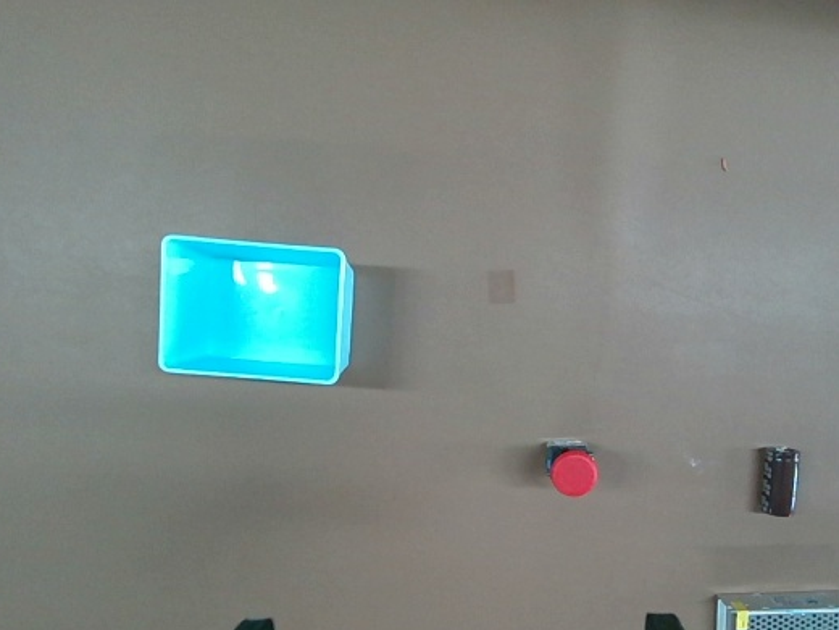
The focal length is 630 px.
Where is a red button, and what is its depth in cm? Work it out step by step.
Pixel: (575, 469)
Edge pixels: (550, 473), (597, 473)
Span in pixels = 597 - 550 = 47 px
Physical span ~ 3.9 cm
Distance from the camera = focal length * physical span / span in pixels = 630 * 3.9 / 47 = 52.3 cm
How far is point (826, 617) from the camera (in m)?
0.576
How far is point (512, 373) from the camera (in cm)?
57.9
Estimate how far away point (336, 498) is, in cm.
58.5
